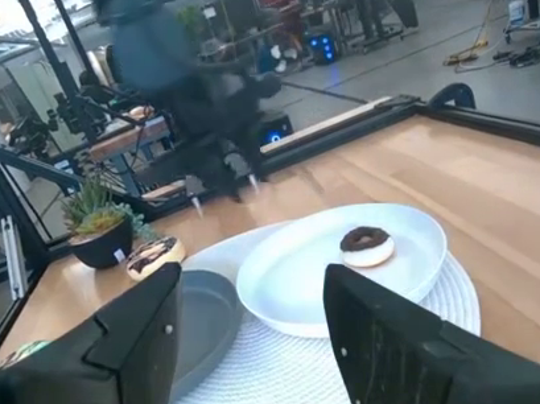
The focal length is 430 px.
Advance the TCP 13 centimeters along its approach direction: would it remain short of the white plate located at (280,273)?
yes

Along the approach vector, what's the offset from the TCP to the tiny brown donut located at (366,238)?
Roughly 28.1 centimeters.

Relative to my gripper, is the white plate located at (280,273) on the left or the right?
Right, as far as I can tell.

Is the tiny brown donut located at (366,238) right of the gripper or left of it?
Right.

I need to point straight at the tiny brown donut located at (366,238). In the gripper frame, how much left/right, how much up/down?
Go 13.1 centimeters right and 10.7 centimeters down.

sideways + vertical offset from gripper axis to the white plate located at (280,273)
Go 5.4 centimeters right and 15.6 centimeters down.

